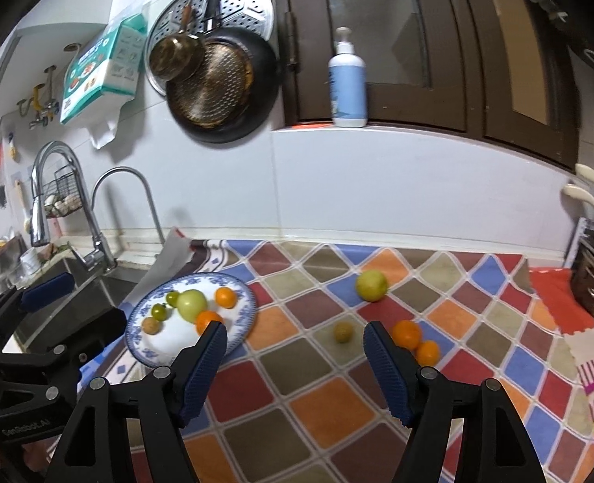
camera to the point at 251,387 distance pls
23.3 cm.
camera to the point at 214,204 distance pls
47.3 cm.
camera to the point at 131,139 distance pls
43.7 cm.
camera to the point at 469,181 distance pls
33.9 cm.
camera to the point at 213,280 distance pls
41.0 cm.
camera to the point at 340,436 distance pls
17.5 cm.
